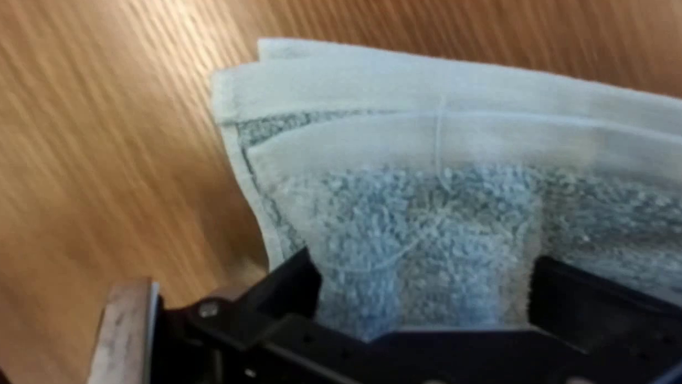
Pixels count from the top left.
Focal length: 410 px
Question: Compare the spot at pixel (112, 268) with the cloth at (450, 204): which one is closer to the camera?
Answer: The cloth at (450, 204)

Question: Which lies at the greater depth: the spot at pixel (609, 63) or the spot at pixel (54, 212)?
Answer: The spot at pixel (54, 212)

Question: distance camera the spot at pixel (334, 179)
Answer: About 5.1 inches

Question: Estimate how far the spot at pixel (392, 209) lies from the cloth at (450, 204) in the physical scene.
Answer: About 0.7 inches

Question: For this image, determine the depth of the spot at pixel (203, 199).
Answer: About 5.6 inches

